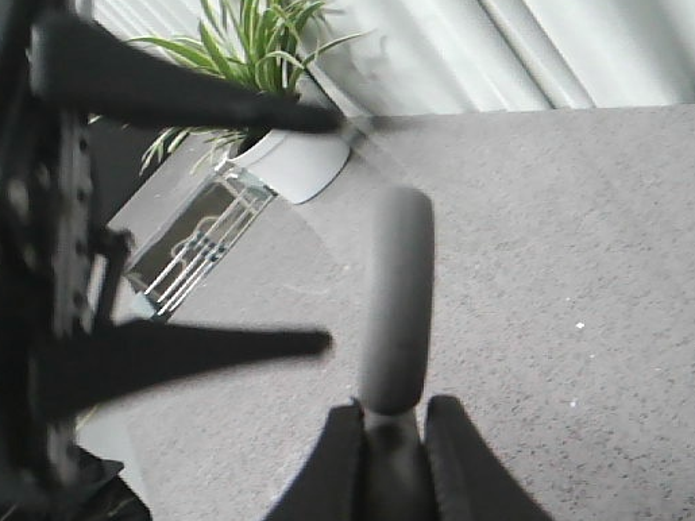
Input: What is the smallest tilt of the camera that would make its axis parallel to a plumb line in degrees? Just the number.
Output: 66
